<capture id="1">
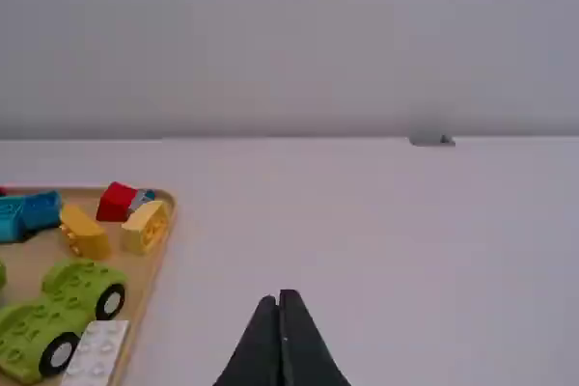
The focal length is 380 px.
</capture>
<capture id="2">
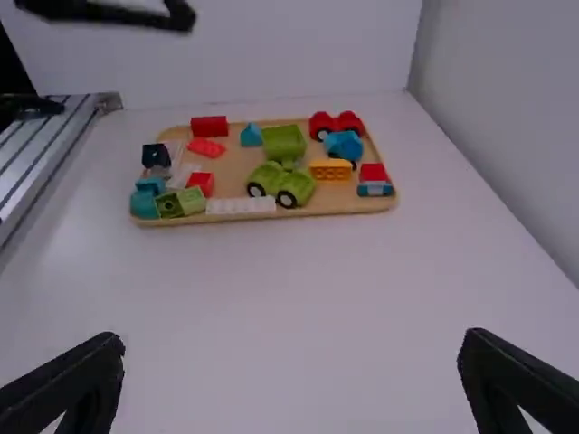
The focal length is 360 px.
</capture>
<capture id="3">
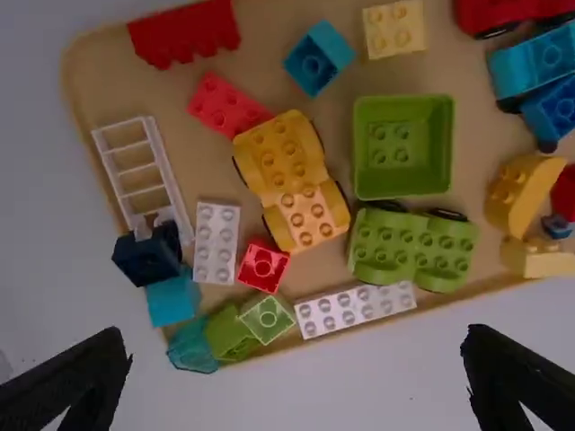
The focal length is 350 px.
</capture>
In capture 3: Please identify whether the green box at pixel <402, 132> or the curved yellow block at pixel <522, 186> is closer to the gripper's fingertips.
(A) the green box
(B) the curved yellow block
A
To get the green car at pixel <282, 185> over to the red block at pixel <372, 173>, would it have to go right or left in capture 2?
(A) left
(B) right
B
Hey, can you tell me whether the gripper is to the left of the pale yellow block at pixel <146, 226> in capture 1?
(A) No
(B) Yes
A
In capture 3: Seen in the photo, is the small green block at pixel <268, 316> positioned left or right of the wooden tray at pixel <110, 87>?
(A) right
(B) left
A
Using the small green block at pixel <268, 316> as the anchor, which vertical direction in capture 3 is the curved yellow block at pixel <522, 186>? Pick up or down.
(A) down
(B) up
B
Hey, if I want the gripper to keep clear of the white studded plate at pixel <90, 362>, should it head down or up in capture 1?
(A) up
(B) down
A
